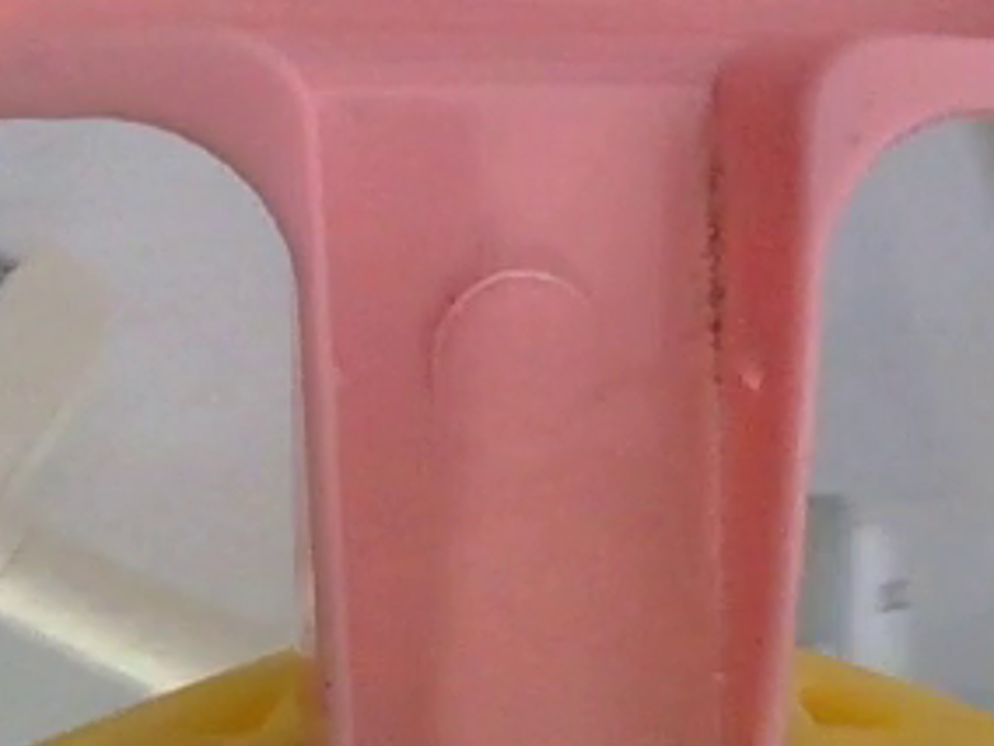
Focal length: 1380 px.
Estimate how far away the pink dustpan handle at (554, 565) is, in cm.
6.9
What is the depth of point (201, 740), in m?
0.079
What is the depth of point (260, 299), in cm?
43.9
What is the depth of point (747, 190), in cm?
6.9
